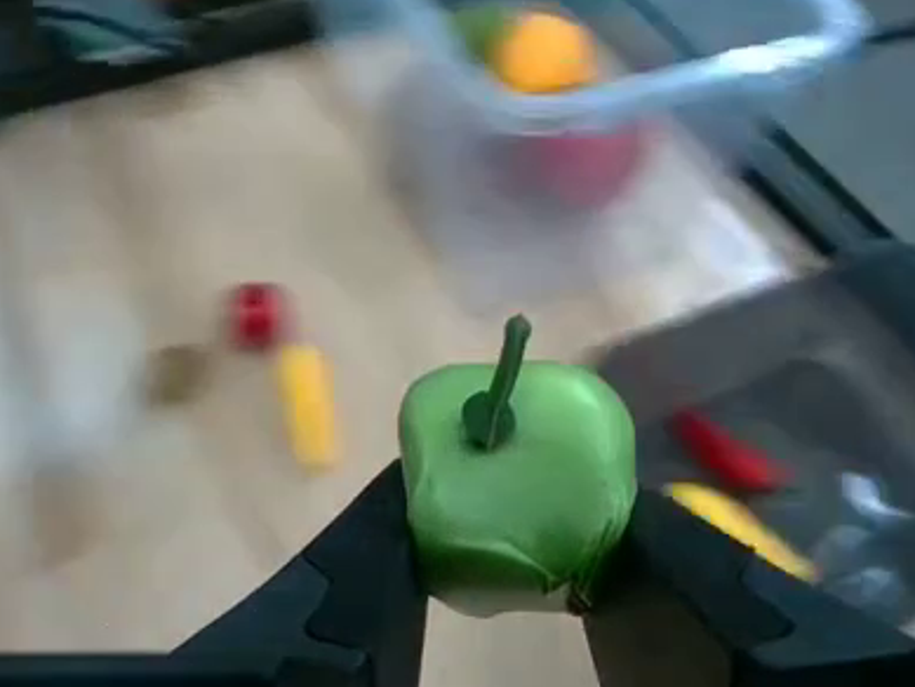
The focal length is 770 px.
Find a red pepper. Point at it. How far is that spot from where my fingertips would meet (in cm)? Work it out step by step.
Where the fingertips would meet: at (516, 499), depth ≈ 10.9 cm
Red pepper: at (746, 471), depth ≈ 34.6 cm
Ahead = object depth − fingertip depth = 34.6 − 10.9 = 23.7 cm
Right of the fingertips ≈ 12.8 cm
Down from the fingertips ≈ 2.8 cm
Straight-line distance = √(ahead² + right² + down²) = √(23.7² + 12.8² + 2.8²) = 27.1 cm
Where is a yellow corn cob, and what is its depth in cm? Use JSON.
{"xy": [302, 363], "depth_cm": 35.9}
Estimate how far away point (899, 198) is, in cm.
178.7
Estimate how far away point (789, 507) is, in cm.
35.6
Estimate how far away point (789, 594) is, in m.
0.067
